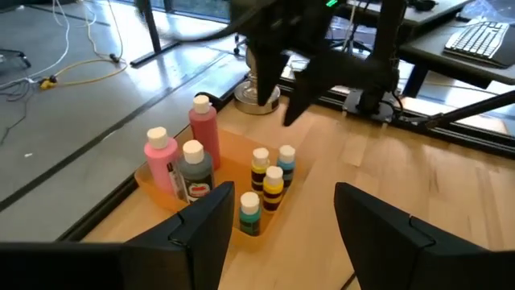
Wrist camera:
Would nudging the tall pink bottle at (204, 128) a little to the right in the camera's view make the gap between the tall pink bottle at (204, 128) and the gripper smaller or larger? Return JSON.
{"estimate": "smaller"}
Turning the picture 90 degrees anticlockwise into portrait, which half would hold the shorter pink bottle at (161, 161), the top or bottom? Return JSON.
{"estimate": "bottom"}
